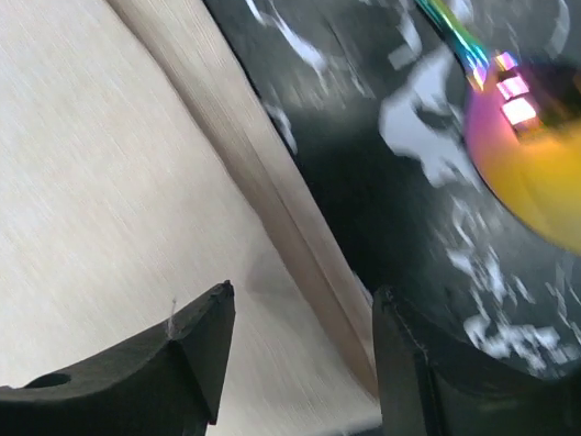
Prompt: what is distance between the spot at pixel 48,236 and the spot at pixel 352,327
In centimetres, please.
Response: 11.9 centimetres.

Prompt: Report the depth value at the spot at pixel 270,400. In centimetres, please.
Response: 19.1 centimetres.

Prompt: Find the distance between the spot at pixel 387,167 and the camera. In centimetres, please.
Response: 15.5 centimetres.

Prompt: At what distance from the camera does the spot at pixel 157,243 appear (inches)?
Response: 7.0 inches.

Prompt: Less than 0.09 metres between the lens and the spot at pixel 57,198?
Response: No.

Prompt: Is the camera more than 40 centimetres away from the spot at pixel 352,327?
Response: No.

